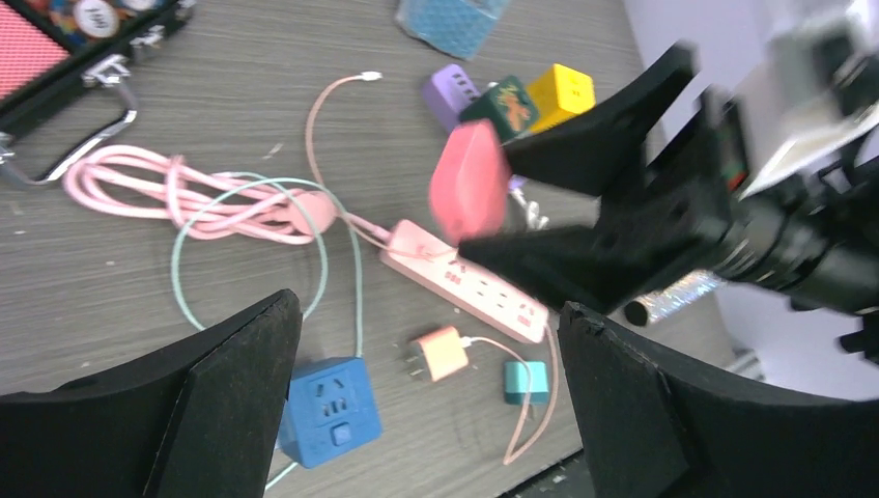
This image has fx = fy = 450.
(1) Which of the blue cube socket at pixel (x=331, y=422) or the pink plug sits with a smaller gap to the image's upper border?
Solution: The pink plug
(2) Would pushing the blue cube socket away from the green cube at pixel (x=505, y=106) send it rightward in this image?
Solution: No
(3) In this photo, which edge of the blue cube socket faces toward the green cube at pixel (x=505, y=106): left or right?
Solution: Right
